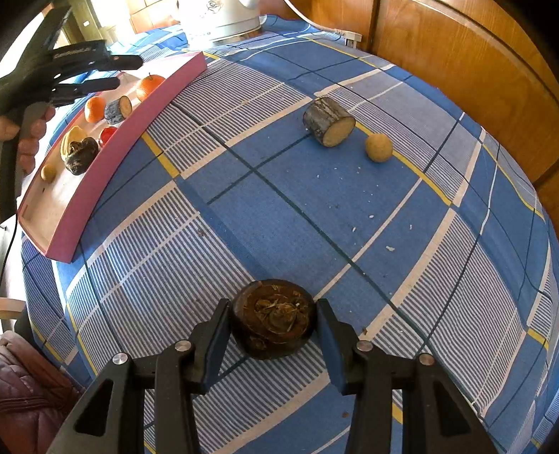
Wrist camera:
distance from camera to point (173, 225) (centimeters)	14.2
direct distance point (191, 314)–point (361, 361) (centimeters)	10.0
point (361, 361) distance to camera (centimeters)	6.3
